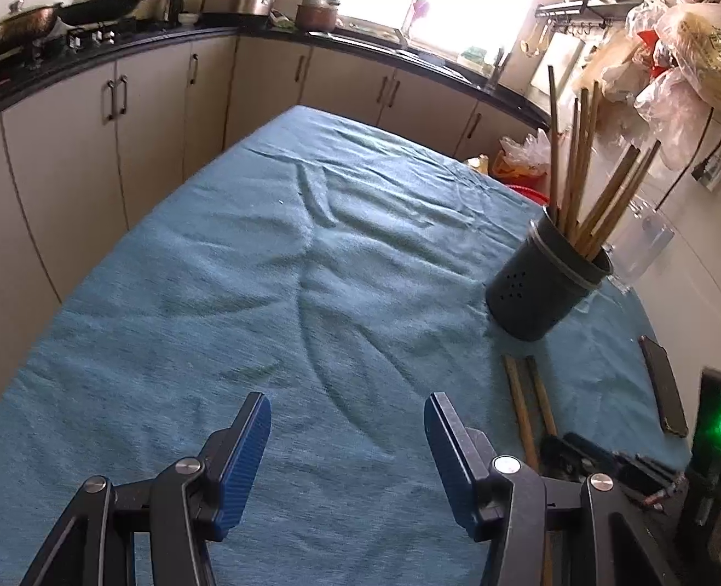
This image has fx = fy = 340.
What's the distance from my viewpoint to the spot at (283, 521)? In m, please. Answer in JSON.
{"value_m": 0.134}
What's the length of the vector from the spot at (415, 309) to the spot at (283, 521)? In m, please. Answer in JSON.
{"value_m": 0.182}
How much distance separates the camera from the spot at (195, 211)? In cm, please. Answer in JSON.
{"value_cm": 26.1}
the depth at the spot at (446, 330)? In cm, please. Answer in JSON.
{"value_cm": 26.1}
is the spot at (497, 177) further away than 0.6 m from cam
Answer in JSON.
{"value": true}
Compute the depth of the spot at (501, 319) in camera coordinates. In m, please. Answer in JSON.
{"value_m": 0.284}
